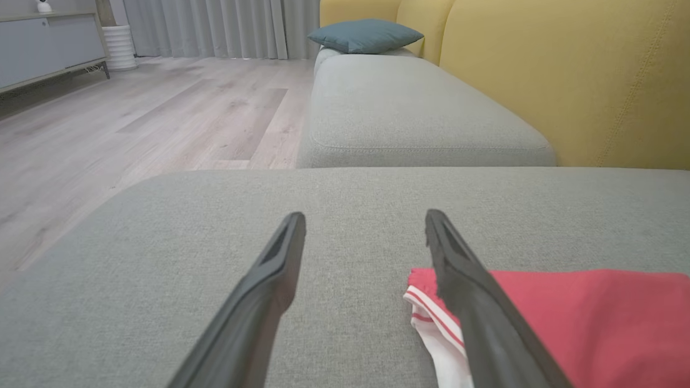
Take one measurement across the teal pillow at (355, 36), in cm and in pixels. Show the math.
Real size ≈ 65.8 cm
Opposite edges: (308, 36), (423, 36)
Size in pixels = 423 − 308 = 115 px
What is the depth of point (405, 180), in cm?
41.1
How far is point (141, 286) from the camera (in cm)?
24.6
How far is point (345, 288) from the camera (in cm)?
24.4
